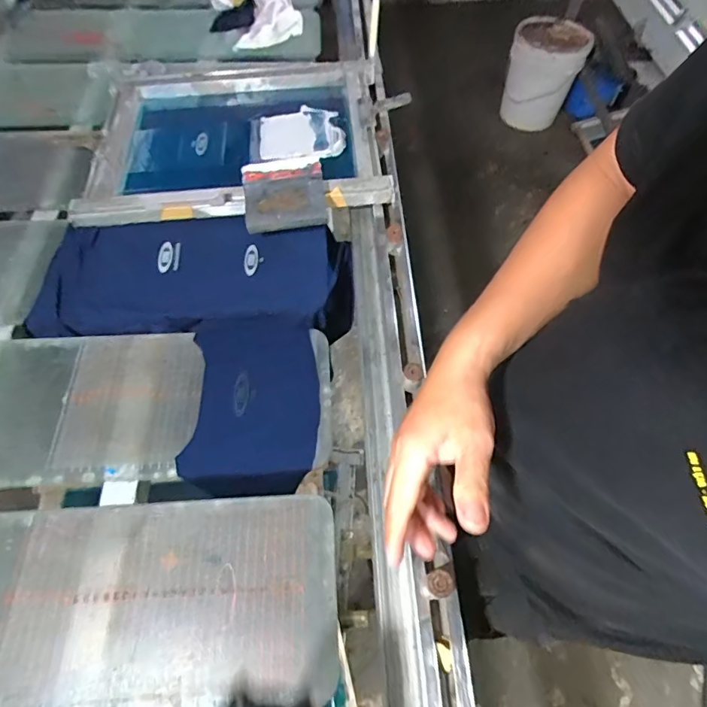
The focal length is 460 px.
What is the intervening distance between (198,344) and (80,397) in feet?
0.515

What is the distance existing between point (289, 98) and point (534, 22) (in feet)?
6.226

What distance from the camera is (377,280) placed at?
68.9cm

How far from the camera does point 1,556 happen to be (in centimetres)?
49.9

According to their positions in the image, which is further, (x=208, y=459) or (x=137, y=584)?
(x=208, y=459)

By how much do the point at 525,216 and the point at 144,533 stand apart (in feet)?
7.884

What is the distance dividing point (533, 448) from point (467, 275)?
2.074 metres

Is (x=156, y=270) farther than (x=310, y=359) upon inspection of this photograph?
Yes

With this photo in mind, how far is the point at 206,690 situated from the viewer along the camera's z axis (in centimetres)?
43.5

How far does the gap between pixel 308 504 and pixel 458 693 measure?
0.230 meters

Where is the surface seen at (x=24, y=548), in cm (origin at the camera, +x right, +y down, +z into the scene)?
(-35.5, 21.1, 50.1)

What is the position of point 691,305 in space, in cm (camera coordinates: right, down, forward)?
(15.9, -2.2, 21.8)

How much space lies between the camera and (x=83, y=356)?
2.028ft

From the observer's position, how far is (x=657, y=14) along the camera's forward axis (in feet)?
3.688

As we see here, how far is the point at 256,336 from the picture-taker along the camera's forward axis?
0.645 meters

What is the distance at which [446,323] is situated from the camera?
213.2 cm

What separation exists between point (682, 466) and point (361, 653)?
1.231 meters

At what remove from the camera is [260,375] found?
607mm

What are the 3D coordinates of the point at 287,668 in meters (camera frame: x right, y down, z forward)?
(-0.064, 0.304, 0.449)

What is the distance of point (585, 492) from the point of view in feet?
0.979

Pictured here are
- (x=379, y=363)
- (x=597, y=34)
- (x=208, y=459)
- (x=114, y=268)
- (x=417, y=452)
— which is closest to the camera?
(x=417, y=452)

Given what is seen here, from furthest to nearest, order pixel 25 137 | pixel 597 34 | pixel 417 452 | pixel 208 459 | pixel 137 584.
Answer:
pixel 597 34 → pixel 25 137 → pixel 208 459 → pixel 137 584 → pixel 417 452

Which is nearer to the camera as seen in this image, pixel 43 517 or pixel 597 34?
pixel 43 517
